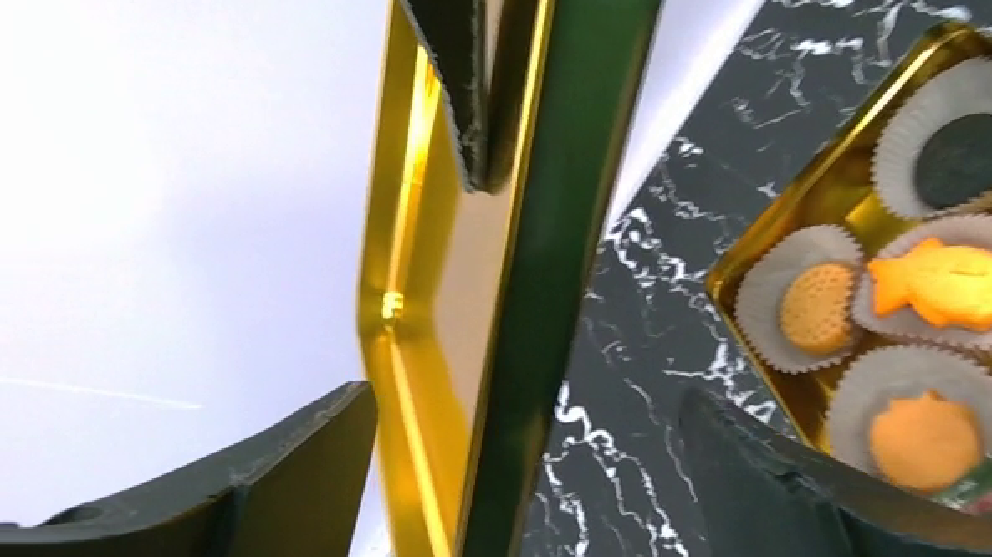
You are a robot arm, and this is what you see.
[request] Would shifting the gripper slightly leftward, as seen by the camera, bring it nearer to the orange cookie at pixel (815,325)?
[A] yes [B] no
[reply] B
[request] Is the horizontal gap from the orange cookie at pixel (815,325) to the right edge bigger than half the image width?
[A] yes [B] no
[reply] B
